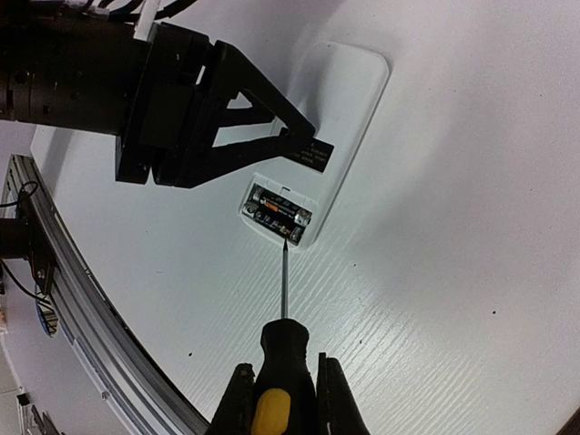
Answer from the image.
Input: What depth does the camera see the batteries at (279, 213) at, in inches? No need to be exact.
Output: 8 inches
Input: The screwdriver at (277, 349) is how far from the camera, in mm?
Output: 93 millimeters
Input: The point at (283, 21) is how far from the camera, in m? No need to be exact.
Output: 0.21 meters
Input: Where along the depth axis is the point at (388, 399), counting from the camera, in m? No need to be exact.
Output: 0.17 meters
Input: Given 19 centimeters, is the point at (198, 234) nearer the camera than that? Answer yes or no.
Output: no
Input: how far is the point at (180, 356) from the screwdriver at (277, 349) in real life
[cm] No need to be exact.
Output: 20 centimeters
